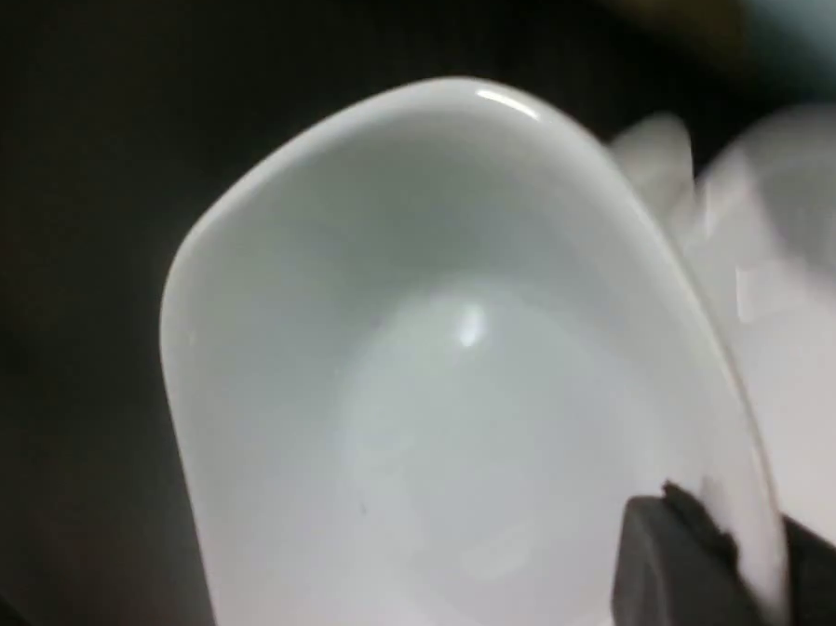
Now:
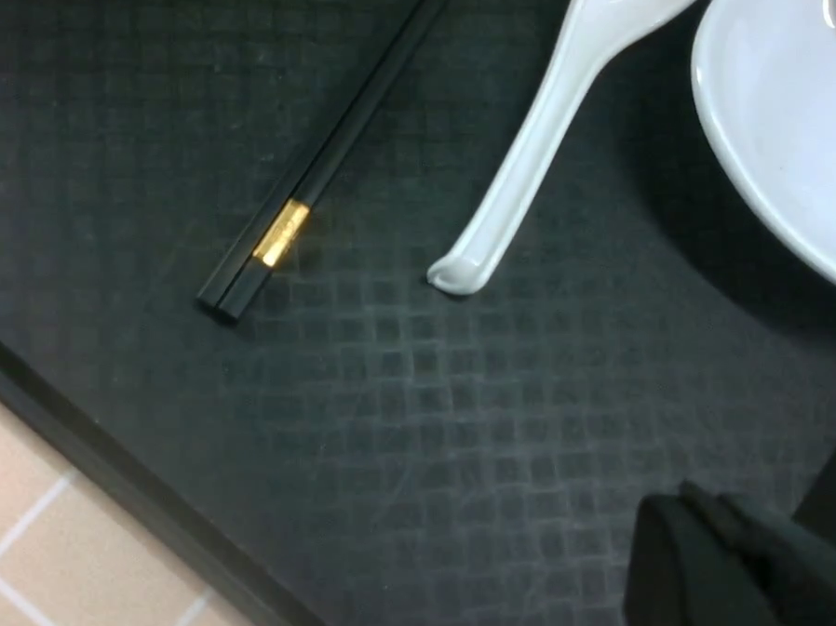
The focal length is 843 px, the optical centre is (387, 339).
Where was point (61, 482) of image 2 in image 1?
out of view
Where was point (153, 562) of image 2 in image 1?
out of view
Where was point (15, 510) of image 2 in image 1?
out of view
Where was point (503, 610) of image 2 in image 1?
out of view
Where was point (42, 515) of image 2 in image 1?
out of view
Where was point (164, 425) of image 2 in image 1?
out of view
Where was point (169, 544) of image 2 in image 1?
out of view
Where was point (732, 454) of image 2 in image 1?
out of view
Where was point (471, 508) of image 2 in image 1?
out of view
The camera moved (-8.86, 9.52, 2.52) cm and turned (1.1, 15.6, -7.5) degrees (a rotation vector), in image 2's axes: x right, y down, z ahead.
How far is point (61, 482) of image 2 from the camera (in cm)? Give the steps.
Match in image 1: out of view, so can't triangulate
Estimated depth ~ 22.0 cm
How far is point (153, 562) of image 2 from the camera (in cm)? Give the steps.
Match in image 1: out of view, so can't triangulate
Estimated depth ~ 21.9 cm
